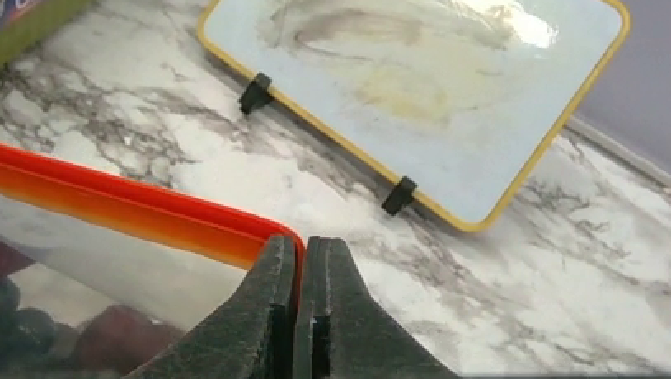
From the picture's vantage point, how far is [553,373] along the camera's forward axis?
0.517 meters

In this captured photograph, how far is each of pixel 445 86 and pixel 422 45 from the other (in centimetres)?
3.8

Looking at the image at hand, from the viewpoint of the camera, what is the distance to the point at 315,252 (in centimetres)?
13.2

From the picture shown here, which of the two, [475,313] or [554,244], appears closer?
[475,313]

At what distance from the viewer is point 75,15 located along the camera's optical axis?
24.56 inches

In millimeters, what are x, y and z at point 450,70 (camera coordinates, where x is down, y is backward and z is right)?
(-94, -558, 91)

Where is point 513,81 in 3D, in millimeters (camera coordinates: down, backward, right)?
(-83, -547, 138)

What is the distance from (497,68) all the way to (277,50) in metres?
0.179

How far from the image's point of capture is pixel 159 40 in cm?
63.1

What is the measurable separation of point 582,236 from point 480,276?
116 mm

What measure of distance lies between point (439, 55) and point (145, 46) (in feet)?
0.841

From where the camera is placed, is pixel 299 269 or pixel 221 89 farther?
pixel 221 89

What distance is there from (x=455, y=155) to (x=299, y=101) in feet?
0.439

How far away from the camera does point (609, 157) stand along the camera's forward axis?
0.690m

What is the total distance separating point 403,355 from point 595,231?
22.74 inches

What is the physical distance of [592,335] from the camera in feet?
1.797

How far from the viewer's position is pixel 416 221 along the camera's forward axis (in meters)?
0.575

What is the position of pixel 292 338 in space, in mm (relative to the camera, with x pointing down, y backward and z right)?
(22, -105, -6)

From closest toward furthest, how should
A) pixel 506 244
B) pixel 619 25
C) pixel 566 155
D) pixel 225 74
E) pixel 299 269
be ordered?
pixel 299 269
pixel 619 25
pixel 506 244
pixel 225 74
pixel 566 155

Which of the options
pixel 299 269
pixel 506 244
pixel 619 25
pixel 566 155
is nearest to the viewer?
pixel 299 269

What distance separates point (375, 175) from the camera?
0.594 metres

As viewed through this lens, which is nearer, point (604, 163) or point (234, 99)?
point (234, 99)

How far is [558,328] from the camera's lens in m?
0.544
